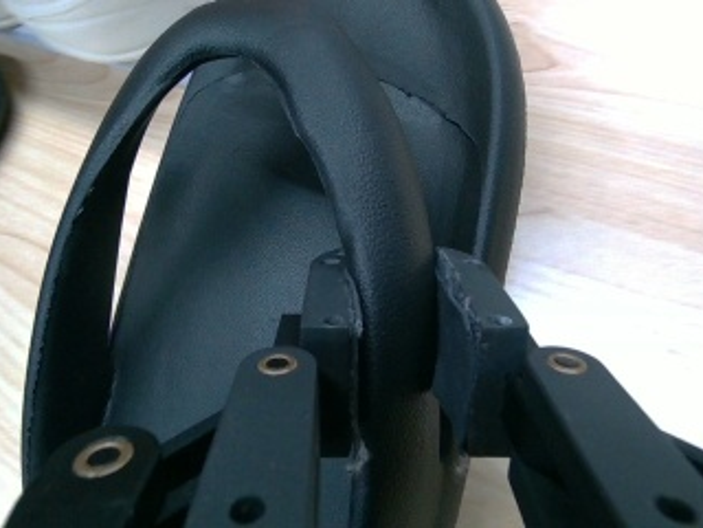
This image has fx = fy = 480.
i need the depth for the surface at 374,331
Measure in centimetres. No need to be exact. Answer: Approx. 9 cm.
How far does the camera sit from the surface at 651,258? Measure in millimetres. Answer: Approx. 160 mm.
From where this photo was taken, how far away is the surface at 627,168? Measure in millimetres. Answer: Approx. 171 mm.
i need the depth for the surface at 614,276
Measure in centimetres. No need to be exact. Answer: Approx. 16 cm.
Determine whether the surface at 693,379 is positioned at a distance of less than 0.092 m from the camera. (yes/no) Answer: No.
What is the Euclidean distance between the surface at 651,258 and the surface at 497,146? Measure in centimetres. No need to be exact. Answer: Approx. 8 cm.
